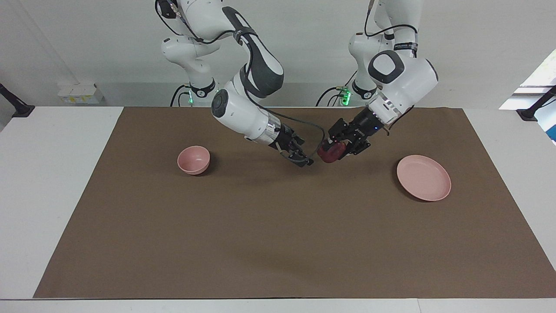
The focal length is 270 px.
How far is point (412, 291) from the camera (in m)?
0.79
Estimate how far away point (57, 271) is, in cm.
80.5
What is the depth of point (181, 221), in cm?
90.9
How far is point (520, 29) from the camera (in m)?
1.62
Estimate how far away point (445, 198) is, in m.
0.97
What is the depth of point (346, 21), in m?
1.56
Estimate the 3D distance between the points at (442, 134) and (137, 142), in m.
1.29
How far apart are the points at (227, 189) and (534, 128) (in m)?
1.37
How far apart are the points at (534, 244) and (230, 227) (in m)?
1.01
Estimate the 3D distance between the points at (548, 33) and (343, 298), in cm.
208.9
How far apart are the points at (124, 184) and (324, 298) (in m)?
0.80
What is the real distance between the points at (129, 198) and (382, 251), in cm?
89.0
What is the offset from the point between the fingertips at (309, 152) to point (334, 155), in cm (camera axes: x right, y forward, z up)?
7.1, -5.1, -1.0
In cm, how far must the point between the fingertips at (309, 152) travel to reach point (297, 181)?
19.4
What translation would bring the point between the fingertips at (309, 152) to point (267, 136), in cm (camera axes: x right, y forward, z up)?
-12.7, -14.6, 4.2
